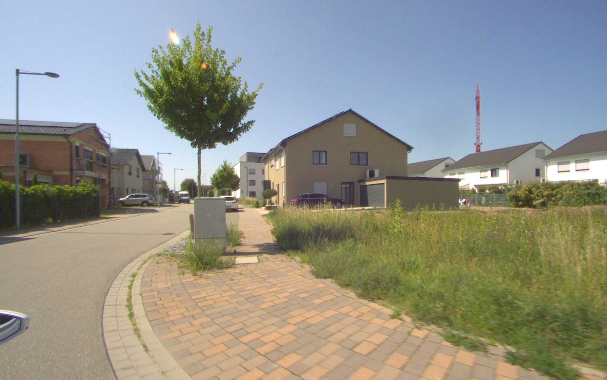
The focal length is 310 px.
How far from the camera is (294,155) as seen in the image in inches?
1151

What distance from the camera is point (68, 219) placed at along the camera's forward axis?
55.6 ft

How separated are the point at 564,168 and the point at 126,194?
55.7 meters

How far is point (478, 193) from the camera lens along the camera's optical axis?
37.5 metres

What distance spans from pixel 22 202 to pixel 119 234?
17.6ft

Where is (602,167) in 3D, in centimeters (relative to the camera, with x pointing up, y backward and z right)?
(305, -3517, 3381)

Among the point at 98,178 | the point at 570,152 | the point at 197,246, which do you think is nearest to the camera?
the point at 197,246

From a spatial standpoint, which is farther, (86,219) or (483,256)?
(86,219)

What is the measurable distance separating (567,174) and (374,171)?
27.5 metres

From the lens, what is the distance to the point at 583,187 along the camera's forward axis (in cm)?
2550

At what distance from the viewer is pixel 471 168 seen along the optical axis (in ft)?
175

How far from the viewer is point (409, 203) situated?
25.9m

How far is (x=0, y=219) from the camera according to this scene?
12.4 metres

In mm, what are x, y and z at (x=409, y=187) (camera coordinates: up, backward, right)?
(626, -25889, 8843)

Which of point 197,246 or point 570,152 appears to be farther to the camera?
point 570,152

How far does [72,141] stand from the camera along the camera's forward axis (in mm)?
25093

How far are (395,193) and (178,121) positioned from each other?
2026 cm

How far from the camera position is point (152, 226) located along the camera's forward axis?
15348 mm

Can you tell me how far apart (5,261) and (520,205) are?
37722mm

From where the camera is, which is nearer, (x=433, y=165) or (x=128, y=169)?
(x=128, y=169)

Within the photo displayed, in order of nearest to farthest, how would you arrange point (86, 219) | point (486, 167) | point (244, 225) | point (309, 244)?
point (309, 244)
point (244, 225)
point (86, 219)
point (486, 167)

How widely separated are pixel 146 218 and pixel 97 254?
13.4m

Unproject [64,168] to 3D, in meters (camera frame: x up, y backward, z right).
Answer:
(2.09, -24.69, -19.08)
